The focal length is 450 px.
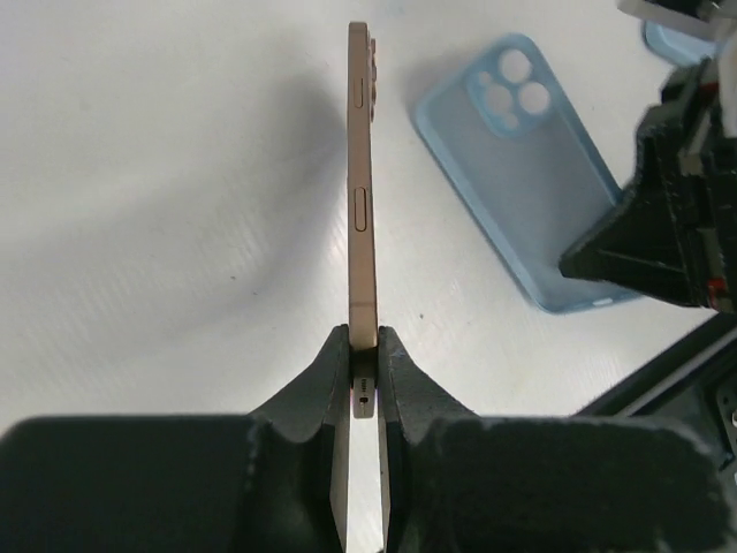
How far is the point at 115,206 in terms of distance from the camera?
226 mm

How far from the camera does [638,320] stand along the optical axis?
34.6 cm

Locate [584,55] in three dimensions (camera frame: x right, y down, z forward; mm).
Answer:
(150, -160, 315)

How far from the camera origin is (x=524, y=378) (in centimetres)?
31.4

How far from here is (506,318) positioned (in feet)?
1.003

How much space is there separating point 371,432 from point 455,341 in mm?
78

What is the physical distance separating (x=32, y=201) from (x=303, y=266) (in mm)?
135

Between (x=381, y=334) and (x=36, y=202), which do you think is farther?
(x=36, y=202)

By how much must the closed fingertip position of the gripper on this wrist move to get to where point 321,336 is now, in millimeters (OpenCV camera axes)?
(-27, 14, 115)

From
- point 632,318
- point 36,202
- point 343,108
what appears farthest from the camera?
point 632,318

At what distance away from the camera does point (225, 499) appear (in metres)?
0.031

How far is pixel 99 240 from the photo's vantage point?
225 mm

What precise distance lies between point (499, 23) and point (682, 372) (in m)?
0.305

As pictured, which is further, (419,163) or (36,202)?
(419,163)

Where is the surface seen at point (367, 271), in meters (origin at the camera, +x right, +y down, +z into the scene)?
(-0.001, -0.004, 0.132)

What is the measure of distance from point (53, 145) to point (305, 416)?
21.8cm

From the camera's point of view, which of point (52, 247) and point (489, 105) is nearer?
point (52, 247)

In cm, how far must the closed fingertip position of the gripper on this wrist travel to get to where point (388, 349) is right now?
3.2

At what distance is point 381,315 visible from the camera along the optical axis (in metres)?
0.276

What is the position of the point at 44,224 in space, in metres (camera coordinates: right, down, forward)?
(-0.159, -0.029, 0.217)

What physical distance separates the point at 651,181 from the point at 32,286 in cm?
29.0

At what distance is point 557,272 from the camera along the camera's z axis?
0.293 m

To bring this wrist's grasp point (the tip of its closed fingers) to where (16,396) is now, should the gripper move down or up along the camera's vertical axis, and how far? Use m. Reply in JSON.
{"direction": "down", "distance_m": 0.038}

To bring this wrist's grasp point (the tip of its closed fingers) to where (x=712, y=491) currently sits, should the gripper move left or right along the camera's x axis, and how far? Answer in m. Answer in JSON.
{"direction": "right", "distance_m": 0.026}

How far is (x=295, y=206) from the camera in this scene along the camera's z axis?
25.5 centimetres

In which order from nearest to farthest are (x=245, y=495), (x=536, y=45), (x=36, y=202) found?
(x=245, y=495), (x=36, y=202), (x=536, y=45)

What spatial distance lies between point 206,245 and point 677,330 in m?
0.361
